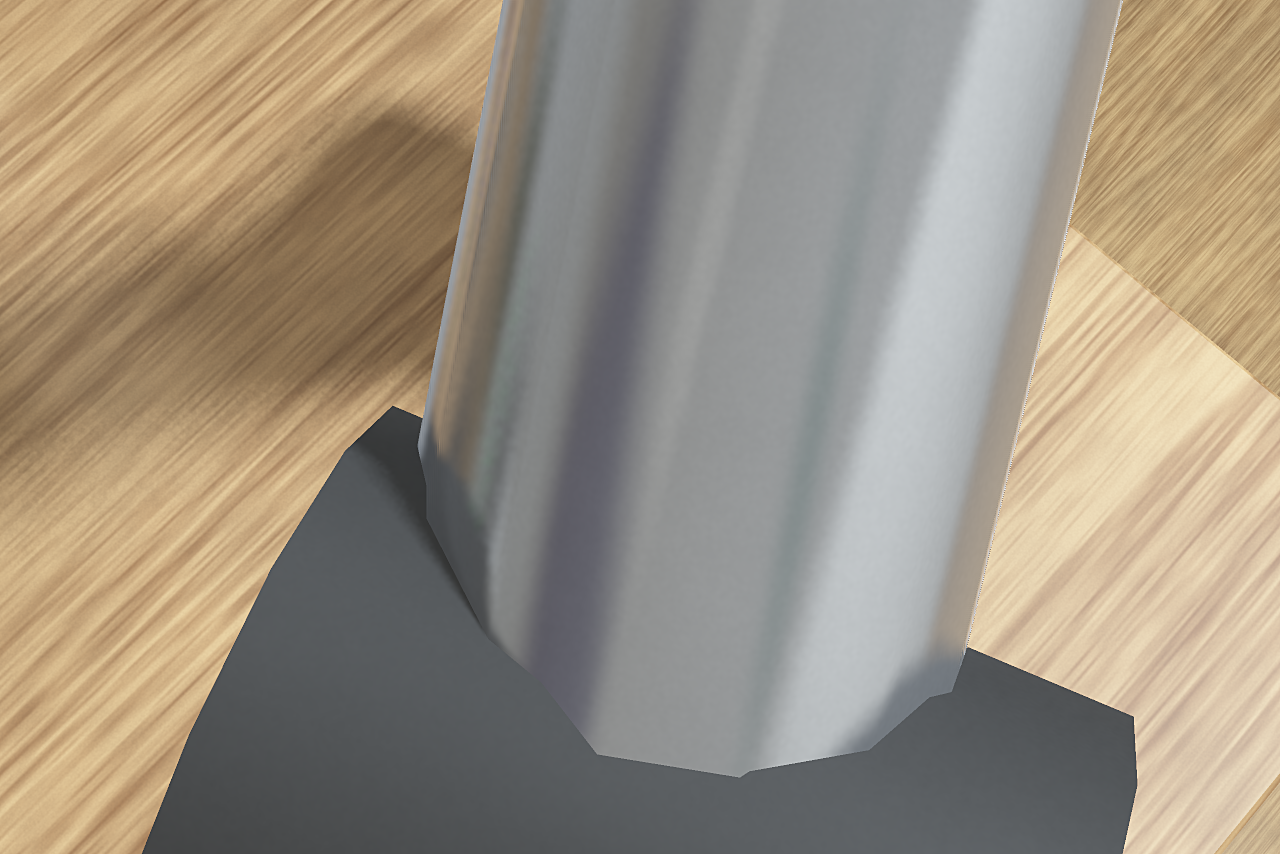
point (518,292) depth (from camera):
23 cm
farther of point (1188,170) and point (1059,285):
point (1188,170)
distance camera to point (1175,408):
77 cm
